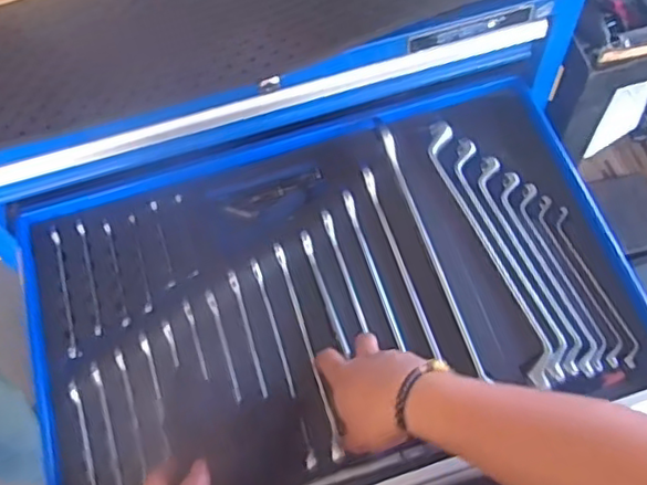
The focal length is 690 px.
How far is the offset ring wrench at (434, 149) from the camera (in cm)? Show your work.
Opposite edges: (434, 125), (550, 386)
Actual size across the line of sight ≈ 29.8 cm
Size in the image = √((550 − 434)² + (386 − 125)²) = 286 px
Depth = focal length × actual size ÷ size in the image = 690 × 29.8 ÷ 286 = 71.9 cm
